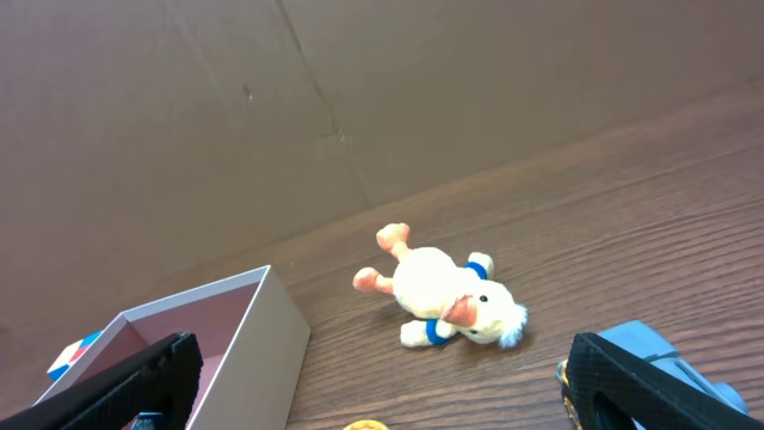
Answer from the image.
Q1. How far would the fingers have to move in a straight line to touch the plush duck?
(A) 116mm (B) 241mm (C) 168mm
A1. B

